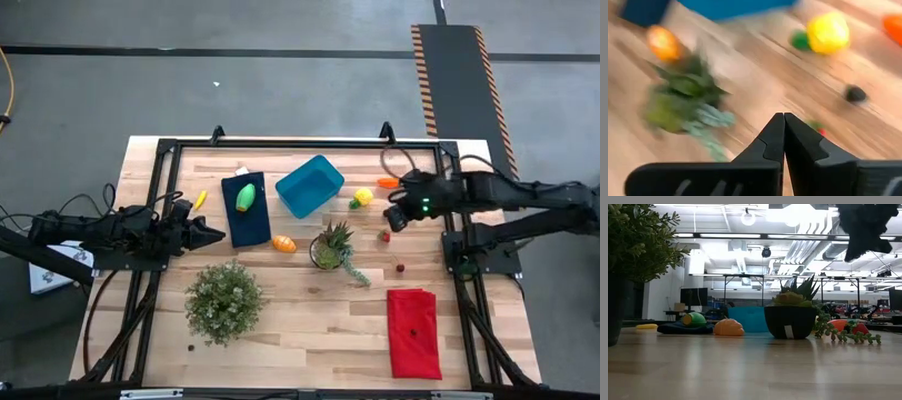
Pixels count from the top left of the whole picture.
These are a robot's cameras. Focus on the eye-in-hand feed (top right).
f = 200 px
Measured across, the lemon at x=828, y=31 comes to 5 cm.
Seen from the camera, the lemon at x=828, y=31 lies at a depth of 24 cm.
